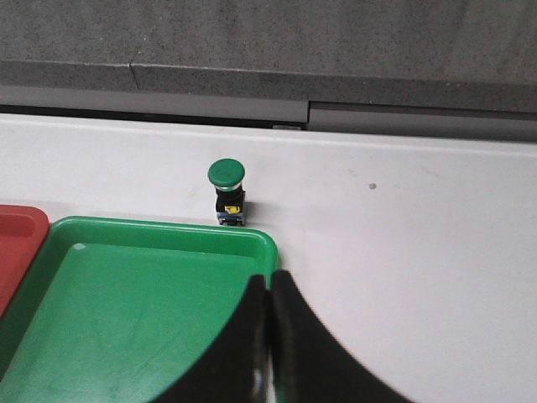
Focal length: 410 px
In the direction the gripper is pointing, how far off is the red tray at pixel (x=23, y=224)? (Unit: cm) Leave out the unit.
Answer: 31.8
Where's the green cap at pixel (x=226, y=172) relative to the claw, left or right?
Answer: left
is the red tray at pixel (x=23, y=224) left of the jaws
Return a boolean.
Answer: true
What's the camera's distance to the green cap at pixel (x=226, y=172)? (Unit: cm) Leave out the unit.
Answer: 42.2
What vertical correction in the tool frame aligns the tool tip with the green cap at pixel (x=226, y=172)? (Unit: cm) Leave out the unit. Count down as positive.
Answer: 5.9
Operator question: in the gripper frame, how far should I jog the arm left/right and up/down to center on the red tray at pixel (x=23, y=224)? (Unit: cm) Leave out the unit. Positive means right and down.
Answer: (-27.3, 12.4)
